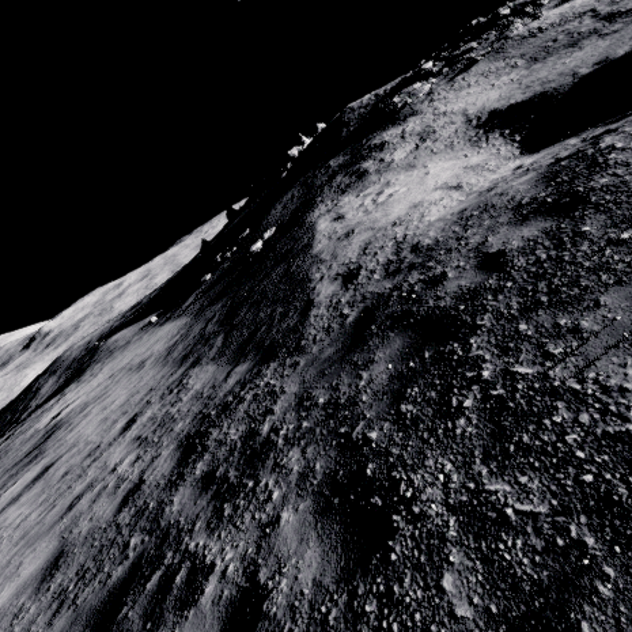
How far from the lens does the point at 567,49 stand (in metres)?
17.6

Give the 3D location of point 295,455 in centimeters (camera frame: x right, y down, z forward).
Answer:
(-20, 134, 433)

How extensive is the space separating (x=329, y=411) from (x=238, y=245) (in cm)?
2632

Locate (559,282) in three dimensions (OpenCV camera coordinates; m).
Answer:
(2.09, -0.30, 3.69)

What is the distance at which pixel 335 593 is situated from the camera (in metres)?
2.68

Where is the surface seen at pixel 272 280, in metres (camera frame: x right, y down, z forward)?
(-1.29, -1.08, 12.85)

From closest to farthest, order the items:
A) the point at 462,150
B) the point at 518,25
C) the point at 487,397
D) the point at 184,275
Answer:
the point at 487,397 → the point at 462,150 → the point at 518,25 → the point at 184,275

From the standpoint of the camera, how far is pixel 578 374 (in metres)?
2.73

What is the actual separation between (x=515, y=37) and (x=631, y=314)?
2809cm

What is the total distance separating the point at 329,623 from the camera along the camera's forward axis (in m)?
2.54

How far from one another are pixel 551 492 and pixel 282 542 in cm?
201

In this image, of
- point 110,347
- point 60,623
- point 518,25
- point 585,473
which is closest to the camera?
point 585,473

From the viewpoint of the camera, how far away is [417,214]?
31.0 ft

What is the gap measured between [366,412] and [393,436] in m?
0.61

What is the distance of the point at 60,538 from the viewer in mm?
6657

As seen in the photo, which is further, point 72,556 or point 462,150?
point 462,150

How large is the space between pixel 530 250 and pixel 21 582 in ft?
25.3

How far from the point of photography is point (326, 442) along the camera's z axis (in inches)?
163

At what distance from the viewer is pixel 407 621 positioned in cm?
224

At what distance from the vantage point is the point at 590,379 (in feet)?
8.65

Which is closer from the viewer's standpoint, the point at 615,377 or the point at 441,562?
the point at 441,562

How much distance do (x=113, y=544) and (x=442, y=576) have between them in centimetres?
455

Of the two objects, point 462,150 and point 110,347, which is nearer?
point 462,150
